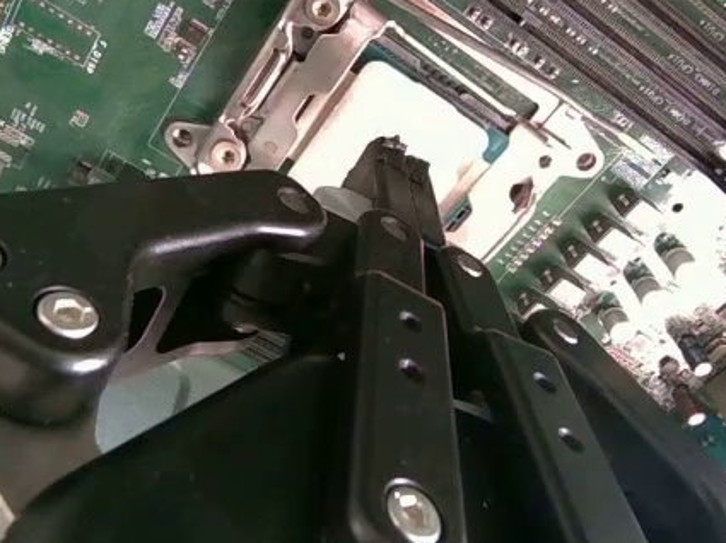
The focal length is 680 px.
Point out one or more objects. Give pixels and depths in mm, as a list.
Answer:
- cpu cover [287,72]: 164 mm

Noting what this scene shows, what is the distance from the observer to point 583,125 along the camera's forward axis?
17.7cm

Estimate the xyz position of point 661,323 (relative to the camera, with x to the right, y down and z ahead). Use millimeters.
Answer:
(93, 16, 216)

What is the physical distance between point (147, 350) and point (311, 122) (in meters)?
0.088

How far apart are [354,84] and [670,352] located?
5.41 inches

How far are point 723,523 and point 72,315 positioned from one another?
0.085 m

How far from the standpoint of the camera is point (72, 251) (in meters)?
0.080

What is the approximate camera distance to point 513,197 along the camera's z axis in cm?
19.0

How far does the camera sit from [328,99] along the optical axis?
16.6cm

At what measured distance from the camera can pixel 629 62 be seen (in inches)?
6.57

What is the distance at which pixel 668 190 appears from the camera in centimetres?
19.0

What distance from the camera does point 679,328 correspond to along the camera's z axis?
0.218 m

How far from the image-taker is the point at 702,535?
91 millimetres

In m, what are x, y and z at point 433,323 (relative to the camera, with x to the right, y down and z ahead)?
(0.010, 0.007, 0.099)

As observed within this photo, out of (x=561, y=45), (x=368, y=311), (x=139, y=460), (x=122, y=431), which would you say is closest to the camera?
(x=139, y=460)

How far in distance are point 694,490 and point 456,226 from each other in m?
0.099

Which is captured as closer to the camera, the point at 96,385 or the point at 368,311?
the point at 96,385

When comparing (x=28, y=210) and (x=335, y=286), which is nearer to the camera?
(x=28, y=210)
